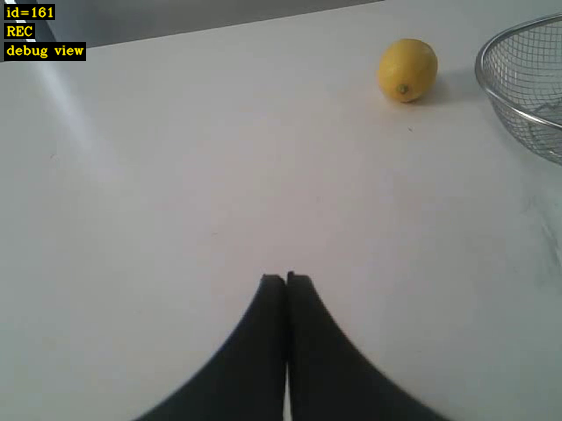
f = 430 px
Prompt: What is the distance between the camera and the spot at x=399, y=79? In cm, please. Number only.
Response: 40.8

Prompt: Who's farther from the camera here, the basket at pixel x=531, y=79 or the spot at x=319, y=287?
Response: basket at pixel x=531, y=79

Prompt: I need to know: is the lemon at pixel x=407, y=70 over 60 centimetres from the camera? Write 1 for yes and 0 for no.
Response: 0

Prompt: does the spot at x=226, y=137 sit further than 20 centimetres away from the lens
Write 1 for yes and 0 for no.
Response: 1

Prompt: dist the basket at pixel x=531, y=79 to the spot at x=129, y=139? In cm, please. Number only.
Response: 39.5

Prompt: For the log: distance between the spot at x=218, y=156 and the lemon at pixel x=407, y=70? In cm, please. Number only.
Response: 19.4

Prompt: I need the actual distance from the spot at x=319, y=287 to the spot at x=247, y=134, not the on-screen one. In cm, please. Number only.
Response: 20.2

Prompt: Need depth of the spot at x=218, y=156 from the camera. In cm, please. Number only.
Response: 40.9

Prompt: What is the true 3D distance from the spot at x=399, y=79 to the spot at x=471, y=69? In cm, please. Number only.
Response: 11.7

